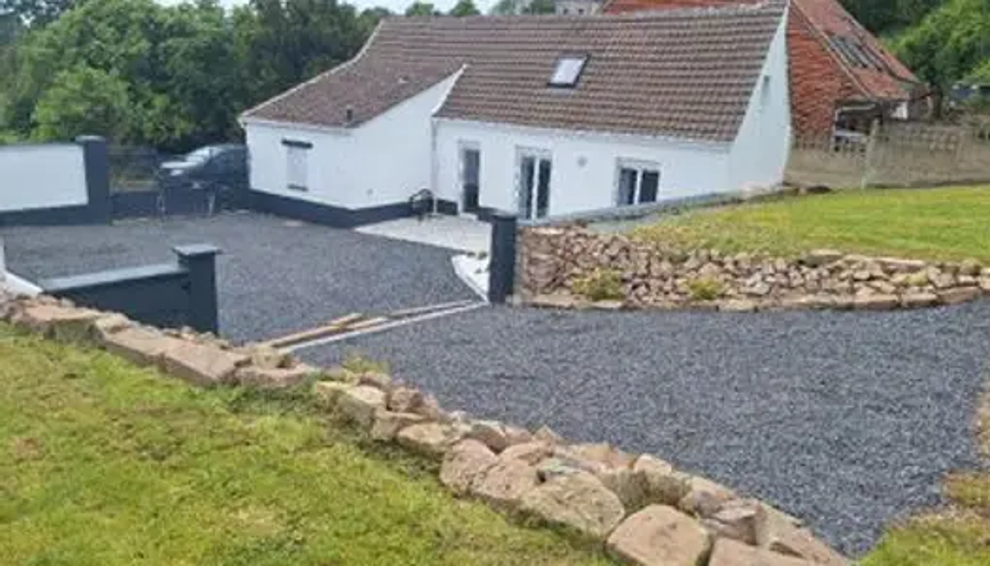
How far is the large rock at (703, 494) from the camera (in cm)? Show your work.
Edges: (687, 480), (735, 498)
True size ≈ 26.7 cm
Size in pixels = √((735 - 687)² + (498 - 480)²) = 51 px
Focal length ≈ 890 px
Depth = focal length · true size / size in pixels = 890 · 26.7 / 51 = 465.9 cm
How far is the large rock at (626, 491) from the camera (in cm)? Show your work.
Edges: (609, 470), (642, 507)
True size ≈ 26.2 cm
Size in pixels = √((642 - 609)² + (507 - 470)²) = 50 px
Depth = focal length · true size / size in pixels = 890 · 26.2 / 50 = 466.4 cm
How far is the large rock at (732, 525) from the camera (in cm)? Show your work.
Edges: (703, 518), (768, 537)
True size ≈ 33.6 cm
Size in pixels = √((768 - 703)² + (537 - 518)²) = 68 px
Depth = focal length · true size / size in pixels = 890 · 33.6 / 68 = 439.8 cm
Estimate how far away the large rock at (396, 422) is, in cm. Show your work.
Edges: (376, 414), (424, 419)
True size ≈ 29.3 cm
Size in pixels = √((424 - 376)² + (419 - 414)²) = 48 px
Depth = focal length · true size / size in pixels = 890 · 29.3 / 48 = 543.3 cm
